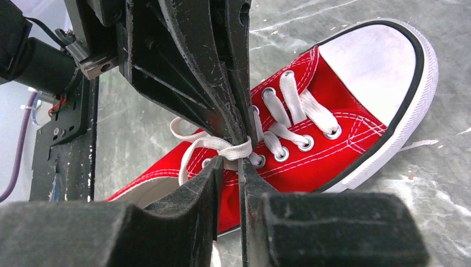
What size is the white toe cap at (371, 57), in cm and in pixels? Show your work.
True span ≈ 4.9 cm
Edge pixels: (349, 32), (405, 95)
Span in pixels = √((405 - 349)² + (95 - 32)²) = 84 px
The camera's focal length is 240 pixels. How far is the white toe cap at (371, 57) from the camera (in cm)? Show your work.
Depth = focal length · true span / span in pixels = 240 · 4.9 / 84 = 14.0 cm
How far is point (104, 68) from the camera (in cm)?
12.9
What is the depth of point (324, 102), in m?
0.143
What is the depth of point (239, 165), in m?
0.131
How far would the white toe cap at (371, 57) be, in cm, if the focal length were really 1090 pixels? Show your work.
Depth = focal length · true span / span in pixels = 1090 · 4.9 / 84 = 63.6 cm
